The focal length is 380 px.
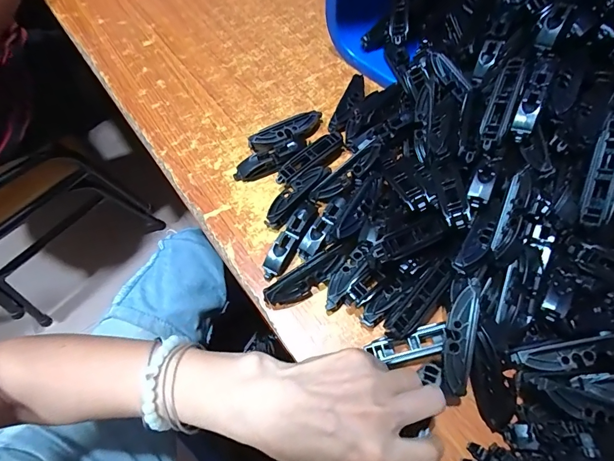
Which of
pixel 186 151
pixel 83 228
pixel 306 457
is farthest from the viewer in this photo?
pixel 83 228

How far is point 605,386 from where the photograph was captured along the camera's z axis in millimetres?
261

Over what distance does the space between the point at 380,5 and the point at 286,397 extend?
41.6 cm

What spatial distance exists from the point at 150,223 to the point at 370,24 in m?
0.749

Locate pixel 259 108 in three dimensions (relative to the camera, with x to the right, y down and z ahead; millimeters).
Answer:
(-53, -135, 421)

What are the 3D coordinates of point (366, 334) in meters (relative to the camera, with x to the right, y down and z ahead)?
(0.048, 0.085, 0.313)

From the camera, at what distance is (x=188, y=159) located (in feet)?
1.282

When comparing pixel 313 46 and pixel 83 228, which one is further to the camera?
pixel 83 228

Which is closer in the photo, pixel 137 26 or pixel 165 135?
pixel 165 135

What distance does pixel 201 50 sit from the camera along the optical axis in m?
0.457

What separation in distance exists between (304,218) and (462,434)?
205 mm

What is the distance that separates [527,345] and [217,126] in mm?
350

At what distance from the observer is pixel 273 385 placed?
236 mm

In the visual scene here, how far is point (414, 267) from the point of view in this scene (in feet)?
0.950

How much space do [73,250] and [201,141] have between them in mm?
707

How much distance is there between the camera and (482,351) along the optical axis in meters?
0.271

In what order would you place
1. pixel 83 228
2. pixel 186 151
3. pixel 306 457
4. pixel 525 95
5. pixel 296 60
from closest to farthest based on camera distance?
pixel 306 457 < pixel 525 95 < pixel 186 151 < pixel 296 60 < pixel 83 228

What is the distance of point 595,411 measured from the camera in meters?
0.250

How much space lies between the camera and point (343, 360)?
241 mm

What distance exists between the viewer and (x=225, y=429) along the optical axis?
0.776ft

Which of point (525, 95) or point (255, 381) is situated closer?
point (255, 381)

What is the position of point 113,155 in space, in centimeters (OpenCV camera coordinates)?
(-56.9, -22.2, 112.6)
